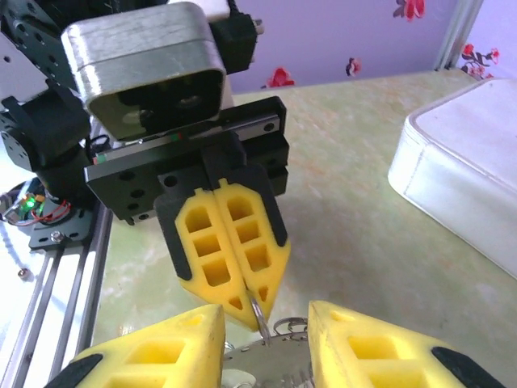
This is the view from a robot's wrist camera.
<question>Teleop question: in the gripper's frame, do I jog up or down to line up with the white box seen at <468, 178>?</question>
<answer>To aim directly at the white box seen at <468, 178>, the end effector must shift, in its own frame, down.</answer>
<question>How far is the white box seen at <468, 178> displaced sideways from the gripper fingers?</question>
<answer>Roughly 0.217 metres right for the white box seen at <468, 178>.</answer>
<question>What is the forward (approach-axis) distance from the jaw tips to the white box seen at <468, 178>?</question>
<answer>Roughly 0.235 metres ahead of the tips.</answer>
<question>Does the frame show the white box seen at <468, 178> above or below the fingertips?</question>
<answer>In the frame, the white box seen at <468, 178> is above the fingertips.</answer>
